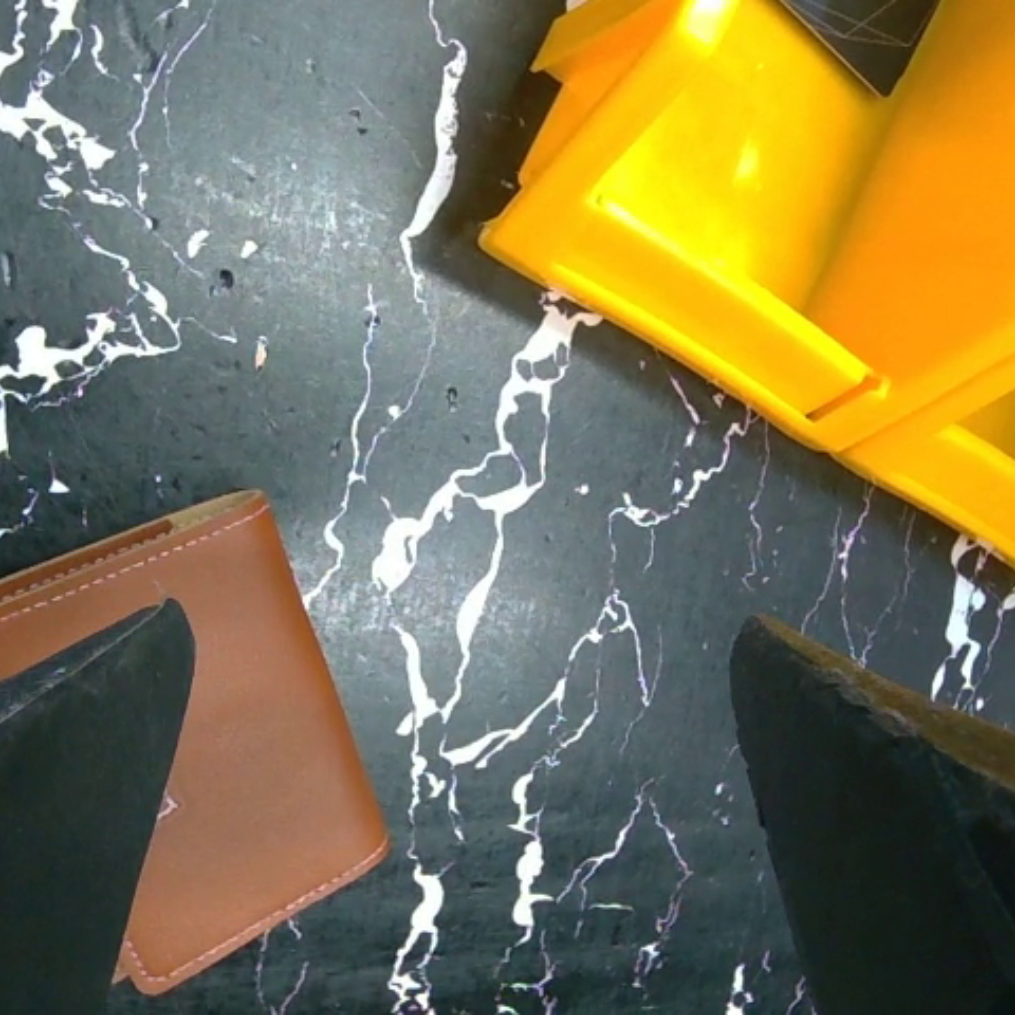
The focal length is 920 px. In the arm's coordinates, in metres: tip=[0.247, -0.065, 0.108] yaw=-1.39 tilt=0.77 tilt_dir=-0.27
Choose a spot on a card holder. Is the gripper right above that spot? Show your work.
Card holder: pixel (269, 825)
Spot straight below the gripper: (314, 518)
Offset right in the picture ≈ -0.019 m
Offset up in the picture ≈ -0.072 m
Picture right, in the arm's axes = (cos(yaw), sin(yaw)) = (cos(-1.39), sin(-1.39)) = (0.180, -0.984)
Picture up, in the arm's axes = (-sin(yaw), cos(yaw)) = (0.984, 0.180)
Move = offset right × picture right + offset up × picture up = -0.019 × (0.180, -0.984) + (-0.072) × (0.984, 0.180) = (-0.074, 0.006) m
Target = tip + move = (0.247, -0.065) + (-0.074, 0.006) = (0.173, -0.059) m
Length of the move = √((-0.074)² + 0.006²) = 0.074 m
Lined up (within 0.02 m)? 0.074 ≥ 0.02, so no
